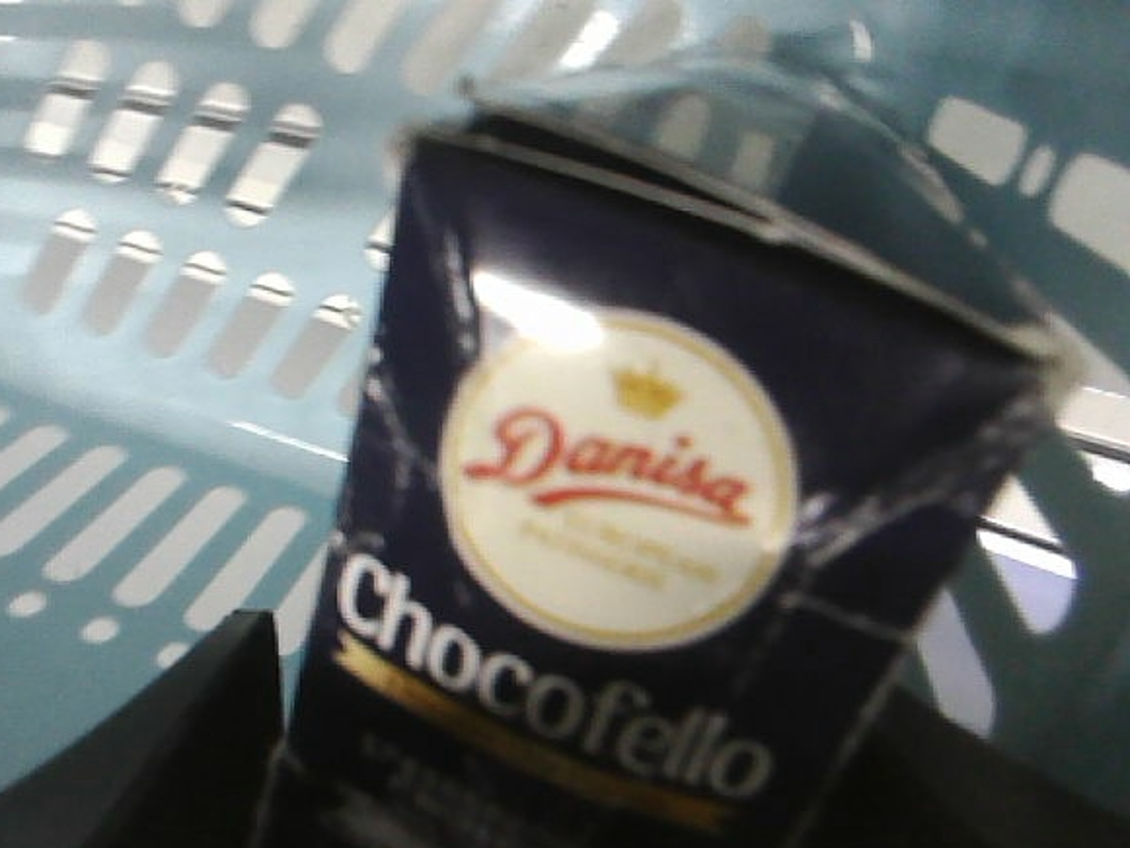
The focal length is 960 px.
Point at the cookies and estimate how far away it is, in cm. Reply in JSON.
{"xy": [602, 585], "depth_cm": 7.4}
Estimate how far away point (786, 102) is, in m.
0.175
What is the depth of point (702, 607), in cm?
7.3
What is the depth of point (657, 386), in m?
0.069
